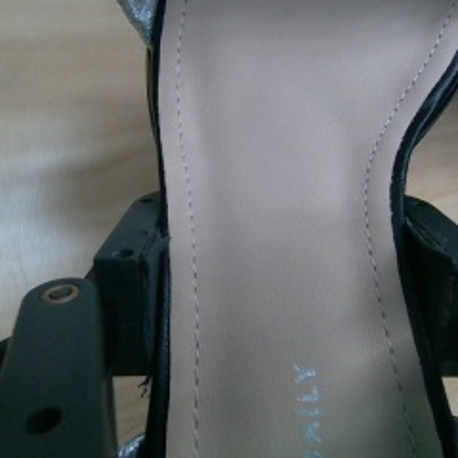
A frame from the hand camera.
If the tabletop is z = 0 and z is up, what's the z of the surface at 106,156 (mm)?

Approx. 0 mm.

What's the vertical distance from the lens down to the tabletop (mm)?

Approx. 186 mm.

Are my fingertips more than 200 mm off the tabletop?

No.

